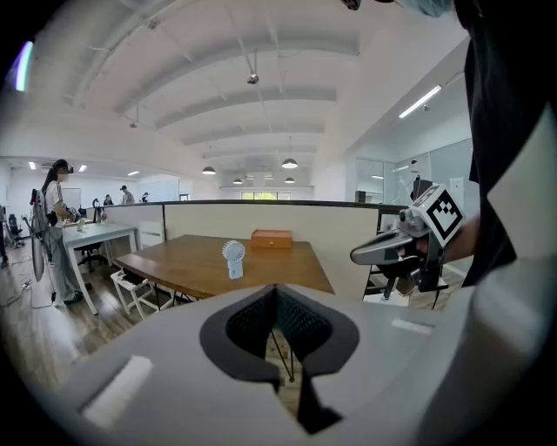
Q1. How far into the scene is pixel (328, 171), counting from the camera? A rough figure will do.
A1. 404 centimetres

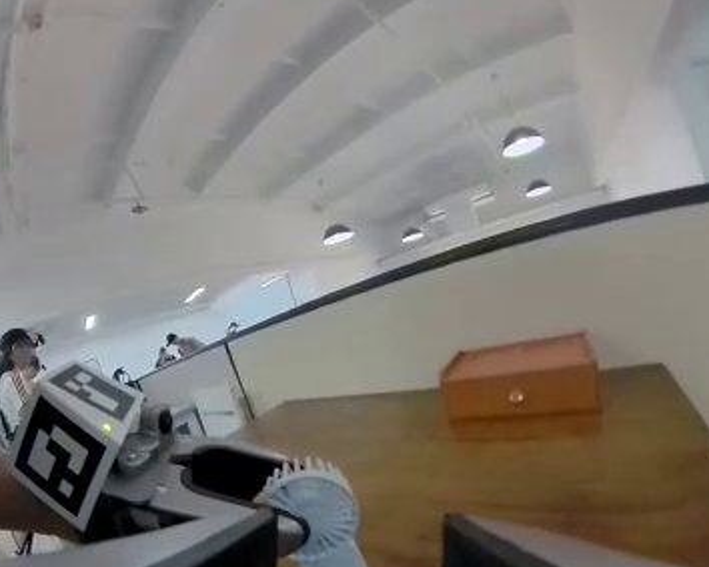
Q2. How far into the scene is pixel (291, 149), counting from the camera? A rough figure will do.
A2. 410 centimetres

